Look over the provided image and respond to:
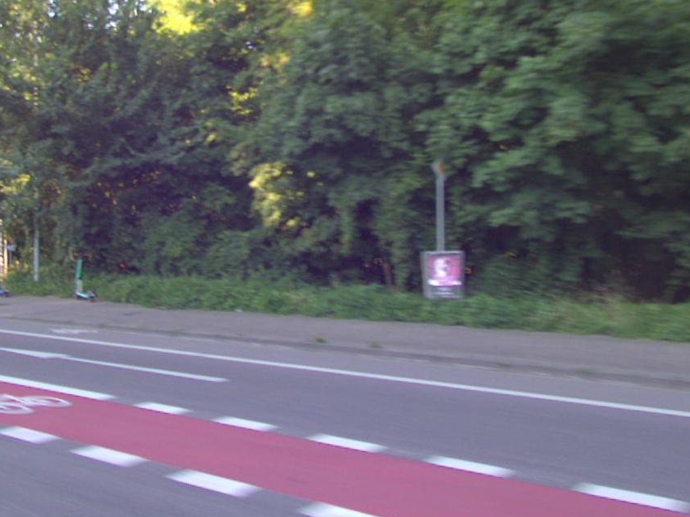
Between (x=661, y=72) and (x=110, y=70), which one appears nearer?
(x=661, y=72)

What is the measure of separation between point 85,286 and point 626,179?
13237mm

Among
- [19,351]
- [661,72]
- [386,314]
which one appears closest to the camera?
[19,351]

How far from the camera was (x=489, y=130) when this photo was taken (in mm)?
15855

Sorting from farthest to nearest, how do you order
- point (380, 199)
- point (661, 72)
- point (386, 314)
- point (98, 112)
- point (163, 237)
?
point (163, 237)
point (98, 112)
point (380, 199)
point (386, 314)
point (661, 72)

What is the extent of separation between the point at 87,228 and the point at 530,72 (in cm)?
1290

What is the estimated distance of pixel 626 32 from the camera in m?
13.6

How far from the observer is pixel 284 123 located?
1735 cm

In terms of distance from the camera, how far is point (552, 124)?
13.4m

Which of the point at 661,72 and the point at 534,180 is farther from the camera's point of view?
the point at 534,180

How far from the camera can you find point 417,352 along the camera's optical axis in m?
12.2

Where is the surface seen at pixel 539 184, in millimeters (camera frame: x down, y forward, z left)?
(-1298, 15436, -3406)

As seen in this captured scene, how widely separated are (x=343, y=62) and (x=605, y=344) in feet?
25.8

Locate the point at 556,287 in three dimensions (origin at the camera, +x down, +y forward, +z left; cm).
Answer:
(53, 1688, -401)

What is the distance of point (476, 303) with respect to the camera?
15.4 m

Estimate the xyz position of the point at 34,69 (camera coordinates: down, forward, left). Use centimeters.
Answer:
(-475, 1976, 795)

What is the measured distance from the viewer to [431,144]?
53.8ft

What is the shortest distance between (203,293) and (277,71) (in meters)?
5.99

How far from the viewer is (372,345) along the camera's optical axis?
500 inches

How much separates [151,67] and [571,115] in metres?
12.1

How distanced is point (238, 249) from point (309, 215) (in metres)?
3.89

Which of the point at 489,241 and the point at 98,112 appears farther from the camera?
the point at 98,112

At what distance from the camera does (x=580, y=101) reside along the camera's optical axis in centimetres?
1369
